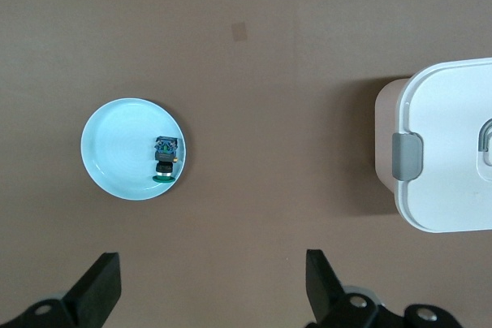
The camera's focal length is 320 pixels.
The side offset from the fingertips to the green-capped switch at (166, 159) works out to 10.9 cm to the left.
